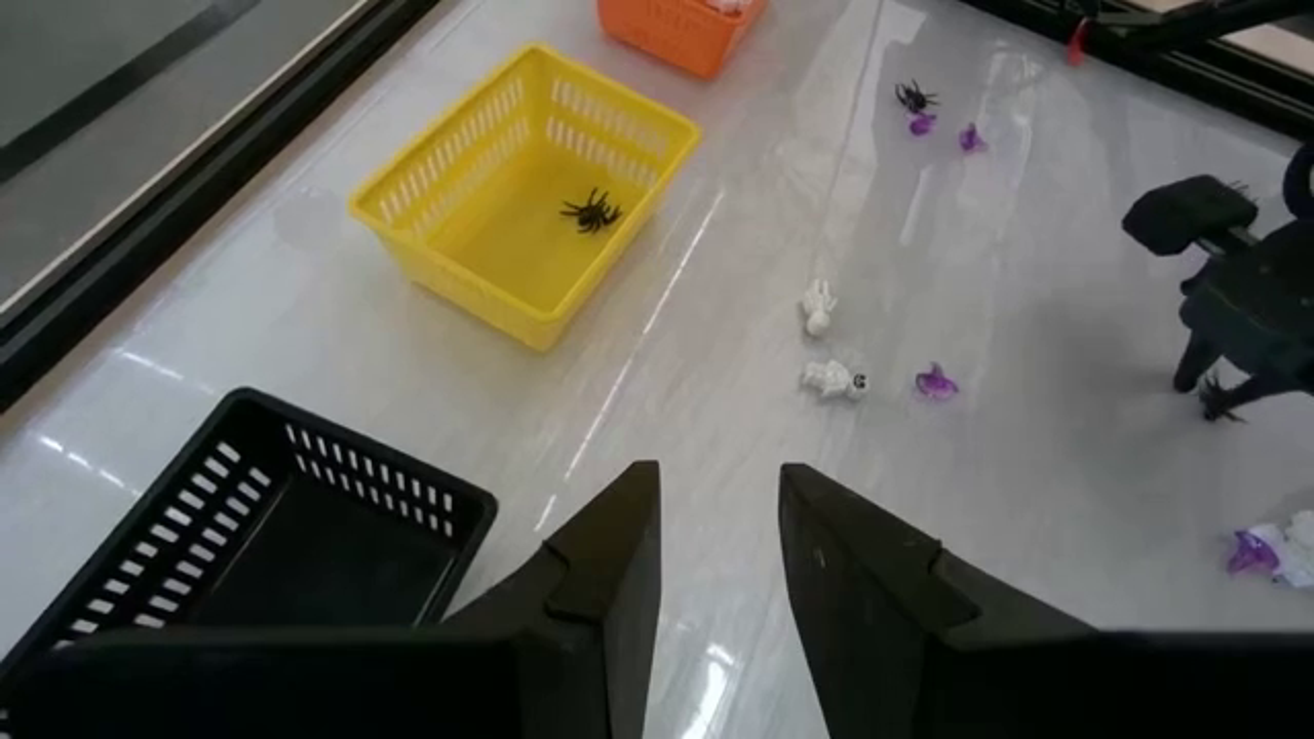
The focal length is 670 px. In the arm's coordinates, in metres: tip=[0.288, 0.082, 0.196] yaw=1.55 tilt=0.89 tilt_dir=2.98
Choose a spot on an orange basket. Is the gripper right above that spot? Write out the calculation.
Orange basket: at (672, 37)
Going straight down, the gripper lands at: (609, 660)
Gap right in the picture ≈ 0.023 m
Gap up in the picture ≈ 0.380 m
Picture right, in the arm's axes = (cos(yaw), sin(yaw)) = (cos(1.55), sin(1.55)) = (0.021, 1.000)
Picture up, in the arm's axes = (-sin(yaw), cos(yaw)) = (-1.000, 0.021)
Move = gap right · picture right + gap up · picture up = 0.023 · (0.021, 1.000) + 0.380 · (-1.000, 0.021) = (-0.380, 0.031) m
New position = tip + move = (0.288, 0.082) + (-0.380, 0.031) = (-0.092, 0.113) m
Distance to move = √((-0.380)² + 0.031²) = 0.381 m
Lined up (within 0.02 m)? 0.381 ≥ 0.02, so no
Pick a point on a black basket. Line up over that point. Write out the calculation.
Black basket: at (298, 526)
Going straight down, the gripper lands at: (609, 660)
Gap right in the picture ≈ -0.134 m
Gap up in the picture ≈ 0.048 m
Picture right, in the arm's axes = (cos(yaw), sin(yaw)) = (cos(1.55), sin(1.55)) = (0.021, 1.000)
Picture up, in the arm's axes = (-sin(yaw), cos(yaw)) = (-1.000, 0.021)
Move = gap right · picture right + gap up · picture up = -0.134 · (0.021, 1.000) + 0.048 · (-1.000, 0.021) = (-0.051, -0.133) m
New position = tip + move = (0.288, 0.082) + (-0.051, -0.133) = (0.237, -0.051) m
Distance to move = √((-0.051)² + (-0.133)²) = 0.142 m
Lined up before the move (within 0.02 m)? 0.142 ≥ 0.02, so no
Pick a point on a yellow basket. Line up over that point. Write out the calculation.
Yellow basket: at (549, 134)
Going straight down, the gripper lands at: (609, 660)
Gap right in the picture ≈ -0.050 m
Gap up in the picture ≈ 0.288 m
Picture right, in the arm's axes = (cos(yaw), sin(yaw)) = (cos(1.55), sin(1.55)) = (0.021, 1.000)
Picture up, in the arm's axes = (-sin(yaw), cos(yaw)) = (-1.000, 0.021)
Move = gap right · picture right + gap up · picture up = -0.050 · (0.021, 1.000) + 0.288 · (-1.000, 0.021) = (-0.289, -0.044) m
New position = tip + move = (0.288, 0.082) + (-0.289, -0.044) = (-0.001, 0.038) m
Distance to move = √((-0.289)² + (-0.044)²) = 0.292 m
Lined up before the move (within 0.02 m)? 0.292 ≥ 0.02, so no
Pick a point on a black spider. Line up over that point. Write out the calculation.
Black spider: at (596, 214)
Going straight down, the gripper lands at: (609, 660)
Gap right in the picture ≈ -0.019 m
Gap up in the picture ≈ 0.235 m
Picture right, in the arm's axes = (cos(yaw), sin(yaw)) = (cos(1.55), sin(1.55)) = (0.021, 1.000)
Picture up, in the arm's axes = (-sin(yaw), cos(yaw)) = (-1.000, 0.021)
Move = gap right · picture right + gap up · picture up = -0.019 · (0.021, 1.000) + 0.235 · (-1.000, 0.021) = (-0.235, -0.014) m
New position = tip + move = (0.288, 0.082) + (-0.235, -0.014) = (0.053, 0.068) m
Distance to move = √((-0.235)² + (-0.014)²) = 0.235 m
Lined up before the move (within 0.02 m)? 0.235 ≥ 0.02, so no
